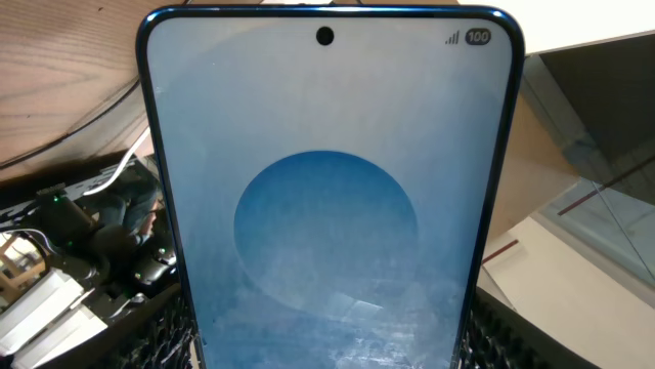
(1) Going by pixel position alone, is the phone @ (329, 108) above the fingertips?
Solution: yes
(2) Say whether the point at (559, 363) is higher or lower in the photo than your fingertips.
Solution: lower
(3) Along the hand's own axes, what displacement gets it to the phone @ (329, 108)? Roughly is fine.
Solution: 0.00 metres right; 0.06 metres up; 0.00 metres back
